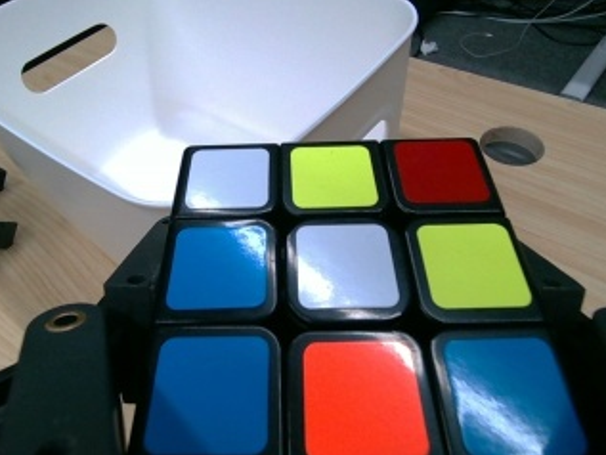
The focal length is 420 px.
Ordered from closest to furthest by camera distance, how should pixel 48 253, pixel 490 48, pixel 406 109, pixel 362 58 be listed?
pixel 362 58 → pixel 48 253 → pixel 406 109 → pixel 490 48

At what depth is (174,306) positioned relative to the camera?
0.218 ft

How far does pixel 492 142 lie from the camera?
38.2 cm

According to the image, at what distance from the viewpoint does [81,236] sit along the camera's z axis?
1.099 ft

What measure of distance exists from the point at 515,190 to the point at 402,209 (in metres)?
0.285

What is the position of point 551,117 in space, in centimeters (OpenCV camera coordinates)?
(21.9, -9.7, 37.1)

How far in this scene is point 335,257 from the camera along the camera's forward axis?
0.241ft

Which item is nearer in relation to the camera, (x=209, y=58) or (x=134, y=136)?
(x=209, y=58)

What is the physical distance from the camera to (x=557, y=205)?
1.021 feet

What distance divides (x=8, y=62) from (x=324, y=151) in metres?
0.304

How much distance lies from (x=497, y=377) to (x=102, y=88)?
37.4cm

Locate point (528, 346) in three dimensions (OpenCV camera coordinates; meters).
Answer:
(0.034, 0.018, 0.063)

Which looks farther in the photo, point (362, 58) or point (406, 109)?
point (406, 109)

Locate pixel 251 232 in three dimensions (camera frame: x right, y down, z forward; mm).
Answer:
(-10, 1, 76)

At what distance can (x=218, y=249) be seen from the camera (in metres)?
0.073

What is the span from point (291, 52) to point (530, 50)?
1612 mm

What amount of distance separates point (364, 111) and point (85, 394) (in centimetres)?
16.6

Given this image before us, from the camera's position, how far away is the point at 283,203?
81mm

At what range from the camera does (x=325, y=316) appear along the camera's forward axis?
0.067m

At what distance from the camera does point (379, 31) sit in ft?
0.789

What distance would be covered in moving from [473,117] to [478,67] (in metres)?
1.323

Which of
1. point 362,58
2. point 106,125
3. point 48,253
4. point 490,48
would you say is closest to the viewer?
point 362,58
